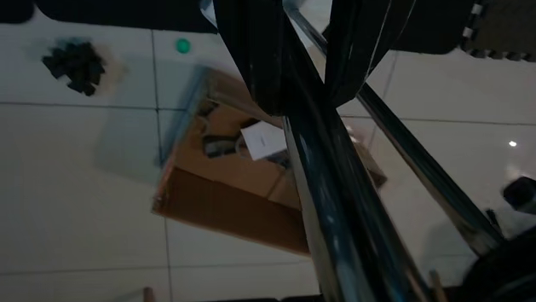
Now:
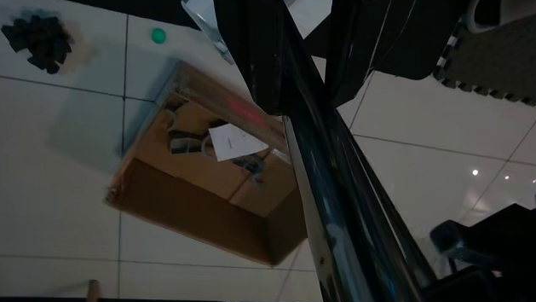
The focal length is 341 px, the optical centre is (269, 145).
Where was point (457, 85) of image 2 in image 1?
[486, 54]
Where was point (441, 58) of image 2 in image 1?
[467, 28]
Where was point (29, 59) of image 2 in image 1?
[68, 84]
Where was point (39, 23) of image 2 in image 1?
[74, 50]
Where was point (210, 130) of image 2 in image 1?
[242, 130]
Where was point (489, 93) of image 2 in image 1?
[522, 58]
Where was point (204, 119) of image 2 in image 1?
[236, 121]
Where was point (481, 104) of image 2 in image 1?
[513, 71]
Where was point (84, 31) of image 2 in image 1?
[114, 51]
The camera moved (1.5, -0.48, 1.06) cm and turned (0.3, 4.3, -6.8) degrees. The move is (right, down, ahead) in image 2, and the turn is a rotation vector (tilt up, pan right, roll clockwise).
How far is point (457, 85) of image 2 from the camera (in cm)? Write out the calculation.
In image 1: (486, 54)
Lens distortion: small
Corrected for the turn = (486, 54) rotated by (-0.3, -4.3, 6.8) degrees = (460, 84)
Shift in x = 460 - 457 = 3 px, too small to triangulate
Depth by eye ~ 78.4 cm
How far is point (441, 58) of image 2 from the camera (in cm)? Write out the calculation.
In image 1: (467, 28)
Lens distortion: small
Corrected for the turn = (467, 28) rotated by (-0.3, -4.3, 6.8) degrees = (446, 56)
Shift in x = 446 - 441 = 5 px, too small to triangulate
Depth by eye ~ 74.0 cm
